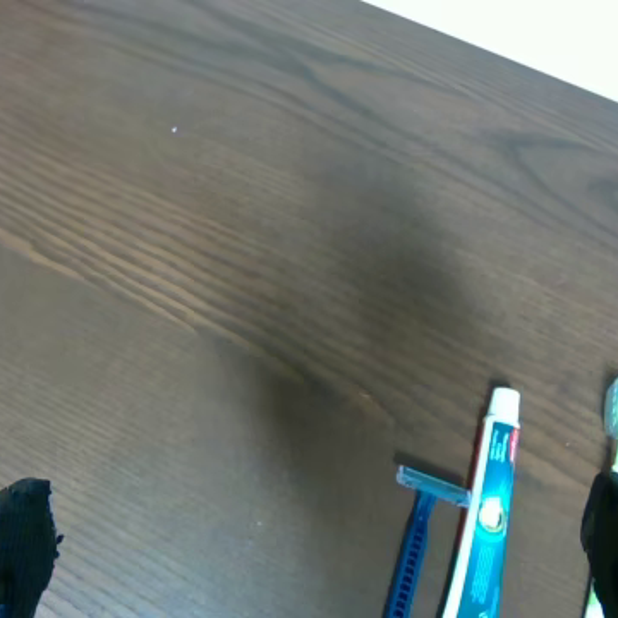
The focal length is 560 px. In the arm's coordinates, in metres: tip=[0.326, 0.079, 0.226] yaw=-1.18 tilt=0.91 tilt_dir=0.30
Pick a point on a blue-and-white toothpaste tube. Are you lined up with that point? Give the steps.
Blue-and-white toothpaste tube: pixel (472, 560)
Going straight down, the gripper lands at: (251, 553)
Error right in the picture ≈ 0.120 m
Error up in the picture ≈ -0.002 m
Picture right, in the arm's axes = (cos(yaw), sin(yaw)) = (cos(-1.18), sin(-1.18)) = (0.381, -0.925)
Picture up, in the arm's axes = (-sin(yaw), cos(yaw)) = (0.925, 0.381)
Move = error right × picture right + error up × picture up = 0.120 × (0.381, -0.925) + (-0.002) × (0.925, 0.381) = (0.044, -0.112) m
Goal = tip + move = (0.326, 0.079) + (0.044, -0.112) = (0.370, -0.033) m
Distance to move = √(0.044² + (-0.112)²) = 0.120 m
Lined up (within 0.02 m)? 0.120 ≥ 0.02, so no
